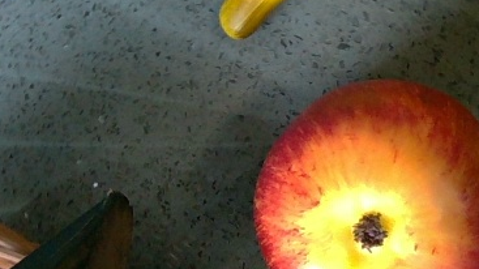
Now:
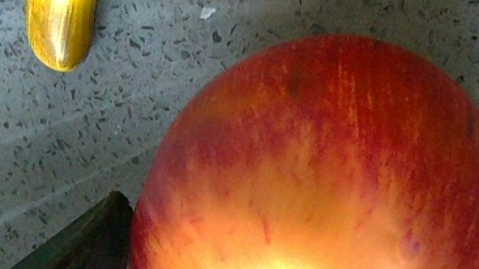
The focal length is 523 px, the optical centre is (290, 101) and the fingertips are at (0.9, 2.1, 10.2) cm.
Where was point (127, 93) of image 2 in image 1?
[260, 71]
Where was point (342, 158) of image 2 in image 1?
[444, 140]
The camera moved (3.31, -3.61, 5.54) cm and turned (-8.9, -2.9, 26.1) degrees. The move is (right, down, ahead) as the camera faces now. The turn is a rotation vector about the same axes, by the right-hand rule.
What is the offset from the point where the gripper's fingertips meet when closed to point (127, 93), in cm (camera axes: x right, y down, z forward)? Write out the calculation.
Match in image 1: (260, 71)
Lens distortion: small
Without the rotation = (260, 71) rotated by (8.9, 2.9, -26.1) degrees = (257, 2)
Shift in x = 257 - 127 = 130 px
Pixels from centre = 257 - 290 = -33 px
Depth = (focal length * move right - pixels from centre * move ahead) / shift = (523 * 3.31 - (-33) * 5.54) / 130 = (1731.13 - (-182.82)) / 130 = 1913.95 / 130 = 14.7 cm
Right of the camera = (x - centre x) * depth / focal length = (127 - 290) * 14.7 / 523 = -4.6 cm
Down from the camera = (y - centre y) * depth / focal length = (93 - 101) * 14.7 / 523 = -0.2 cm
Offset = (right, down, depth) - fingertips = (-4.6, -0.2, 14.7) - (0.9, 2.1, 10.2) = (-5.5, -2.3, 4.5) cm
Would the fingertips close on that exact spot? no
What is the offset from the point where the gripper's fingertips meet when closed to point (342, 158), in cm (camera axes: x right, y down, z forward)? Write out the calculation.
Match in image 1: (444, 140)
Lens distortion: small
Without the rotation = (444, 140) rotated by (8.9, 2.9, -26.1) degrees = (457, -19)
Shift in y = -19 - 158 = -177 px
Pixels from centre = -19 - 101 = -120 px
Depth = (focal length * move down - pixels from centre * move ahead) / shift = (523 * (-3.61) - (-120) * 5.54) / (-177) = (-1888.03 - (-664.8)) / (-177) = -1223.23 / (-177) = 6.9 cm
Right of the camera = (x - centre x) * depth / focal length = (342 - 290) * 6.9 / 523 = 0.7 cm
Down from the camera = (y - centre y) * depth / focal length = (158 - 101) * 6.9 / 523 = 0.8 cm
Offset = (right, down, depth) - fingertips = (0.7, 0.8, 6.9) - (0.9, 2.1, 10.2) = (-0.2, -1.3, -3.3) cm
Would the fingertips close on that exact spot? no
